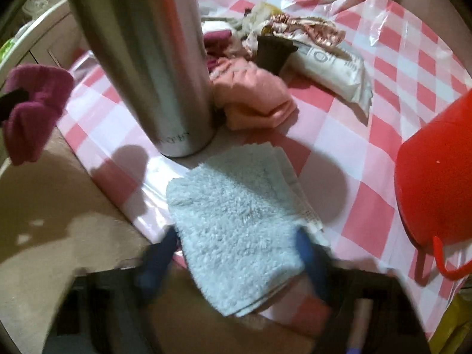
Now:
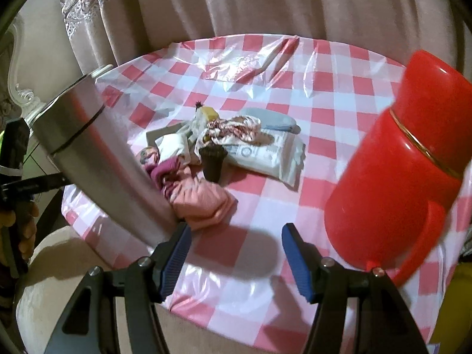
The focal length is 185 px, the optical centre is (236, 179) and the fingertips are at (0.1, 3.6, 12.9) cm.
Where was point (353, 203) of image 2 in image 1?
[453, 155]
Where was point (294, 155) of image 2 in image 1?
[366, 86]
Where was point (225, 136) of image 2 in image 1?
[295, 32]
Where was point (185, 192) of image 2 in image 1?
[235, 73]
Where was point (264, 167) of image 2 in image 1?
[339, 82]
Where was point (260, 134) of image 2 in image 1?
[336, 47]
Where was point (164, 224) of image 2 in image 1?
[189, 110]
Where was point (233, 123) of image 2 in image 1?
[308, 22]
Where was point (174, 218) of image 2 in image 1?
[209, 105]
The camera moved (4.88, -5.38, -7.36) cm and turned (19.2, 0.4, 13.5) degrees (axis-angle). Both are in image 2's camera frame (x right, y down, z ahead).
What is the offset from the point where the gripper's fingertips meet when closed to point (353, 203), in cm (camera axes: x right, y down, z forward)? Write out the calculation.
In image 1: (453, 155)
Lens distortion: too large to triangulate
Depth by eye ≈ 14.5 cm
Right of the camera ≈ 10.8 cm
Down from the camera ≈ 2.3 cm
From the fingertips = (right, down, depth) - fingertips = (10.8, 2.3, 14.5) - (0.1, 3.6, 12.9) = (10.7, -1.3, 1.6) cm
Between the fingers? no
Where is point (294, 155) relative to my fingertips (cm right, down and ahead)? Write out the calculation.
In image 1: (366, 86)
Lens distortion: too large to triangulate
Depth by eye ≈ 28.1 cm
Right of the camera ≈ 9.1 cm
Down from the camera ≈ -3.8 cm
From the fingertips = (right, down, depth) - fingertips = (9.1, -3.8, 28.1) - (0.1, 3.6, 12.9) = (9.0, -7.4, 15.2) cm
Between the fingers? no
